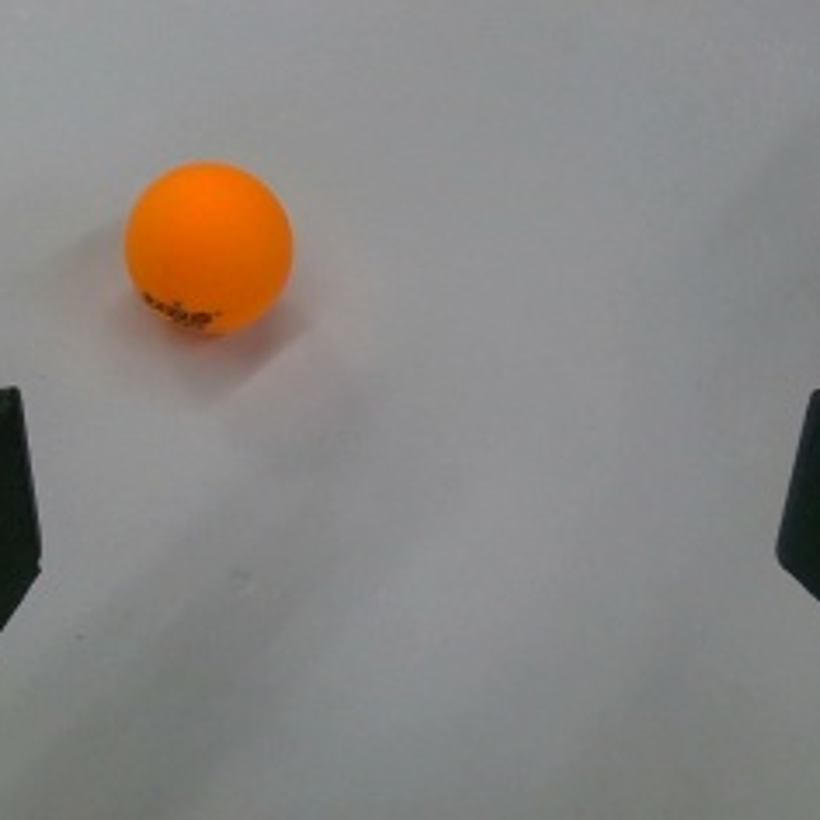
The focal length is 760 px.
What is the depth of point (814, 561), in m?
0.089
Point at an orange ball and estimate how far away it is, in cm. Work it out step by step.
Pixel: (206, 224)
Edges: (208, 165), (208, 331)
Size in the image = 331 - 165 = 166 px
True size ~ 3.8 cm
Depth = focal length * true size / size in the image = 760 * 3.8 / 166 = 17.4 cm
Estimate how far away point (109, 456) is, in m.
0.175
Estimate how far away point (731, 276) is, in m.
0.238
